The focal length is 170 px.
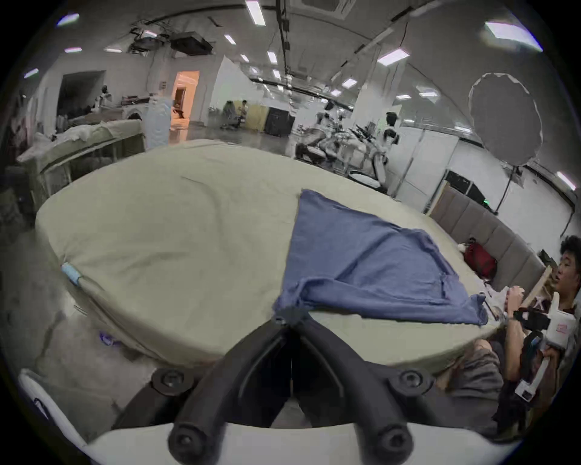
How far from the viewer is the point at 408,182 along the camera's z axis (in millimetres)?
2870

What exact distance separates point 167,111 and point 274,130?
20.731ft

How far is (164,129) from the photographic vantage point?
5.777ft

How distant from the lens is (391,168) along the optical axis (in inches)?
137.01

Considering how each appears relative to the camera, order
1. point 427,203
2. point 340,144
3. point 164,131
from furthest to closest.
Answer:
point 340,144 → point 427,203 → point 164,131

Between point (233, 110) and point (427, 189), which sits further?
point (233, 110)

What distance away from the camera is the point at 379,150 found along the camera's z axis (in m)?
2.176

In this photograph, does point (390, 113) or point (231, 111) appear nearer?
point (390, 113)

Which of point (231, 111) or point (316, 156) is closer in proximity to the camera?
point (316, 156)

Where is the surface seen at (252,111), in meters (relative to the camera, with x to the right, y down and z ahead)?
(-1.687, -5.393, 6.272)

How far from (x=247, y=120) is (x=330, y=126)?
4985 millimetres

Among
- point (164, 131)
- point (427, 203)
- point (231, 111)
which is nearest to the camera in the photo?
point (164, 131)

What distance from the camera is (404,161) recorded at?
302.9 centimetres

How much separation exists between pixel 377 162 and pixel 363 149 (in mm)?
1102

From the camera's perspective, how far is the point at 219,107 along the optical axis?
5173 mm

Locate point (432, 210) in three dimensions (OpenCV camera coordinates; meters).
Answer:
(1.289, -0.204, 1.209)

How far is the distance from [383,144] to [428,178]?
3.610 feet

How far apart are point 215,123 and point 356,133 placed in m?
5.579

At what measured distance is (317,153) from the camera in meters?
3.545

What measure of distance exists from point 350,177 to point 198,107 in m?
6.377

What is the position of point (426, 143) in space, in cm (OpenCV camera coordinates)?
(264.7, -173.7, 236.3)

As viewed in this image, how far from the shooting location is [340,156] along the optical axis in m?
4.512

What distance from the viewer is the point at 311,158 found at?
142.00 inches
